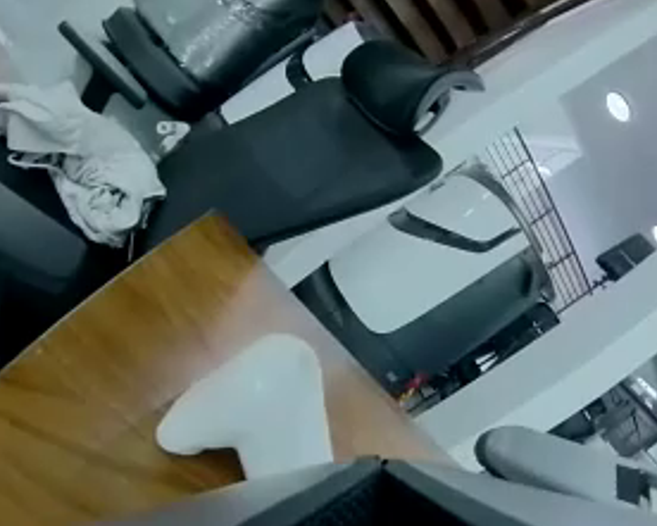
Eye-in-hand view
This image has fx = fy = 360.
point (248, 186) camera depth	54 cm
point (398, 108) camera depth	48 cm
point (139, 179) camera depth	64 cm
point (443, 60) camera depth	222 cm
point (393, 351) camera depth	143 cm
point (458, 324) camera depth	141 cm
